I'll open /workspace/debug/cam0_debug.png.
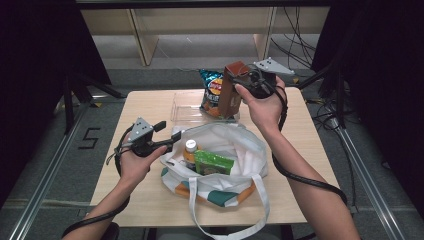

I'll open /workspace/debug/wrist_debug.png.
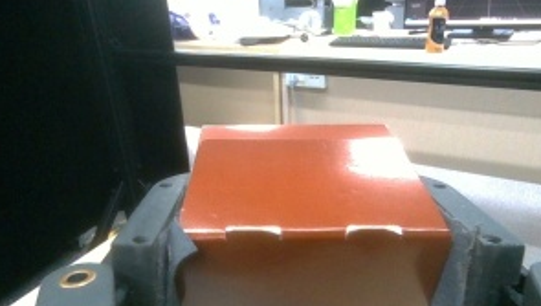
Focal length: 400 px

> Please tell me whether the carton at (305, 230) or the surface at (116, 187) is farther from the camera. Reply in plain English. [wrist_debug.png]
Probably the surface at (116, 187).
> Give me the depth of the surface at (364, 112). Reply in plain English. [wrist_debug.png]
I'd estimate 154 cm.
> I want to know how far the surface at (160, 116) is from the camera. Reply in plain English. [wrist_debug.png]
Around 142 cm.
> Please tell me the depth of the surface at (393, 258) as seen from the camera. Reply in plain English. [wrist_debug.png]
Estimated at 7 cm.
